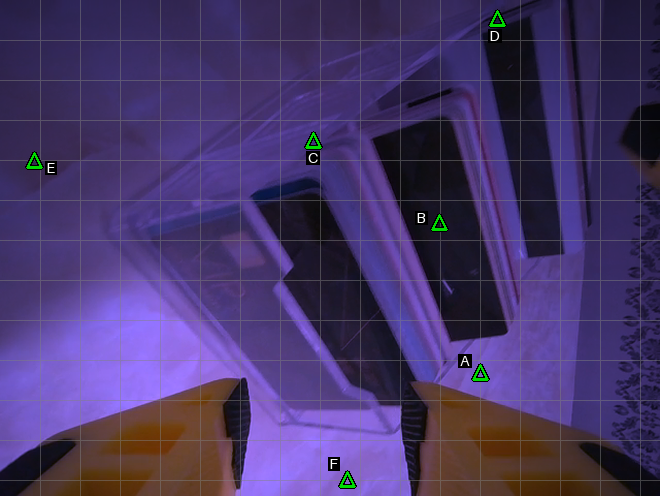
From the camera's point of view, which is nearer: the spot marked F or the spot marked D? The spot marked D
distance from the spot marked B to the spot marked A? ~8.6 inches
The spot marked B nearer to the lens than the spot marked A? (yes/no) Yes
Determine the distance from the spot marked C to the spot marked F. ~6.9 inches
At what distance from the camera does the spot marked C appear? ~3.7 inches
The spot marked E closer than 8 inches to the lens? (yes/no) Yes
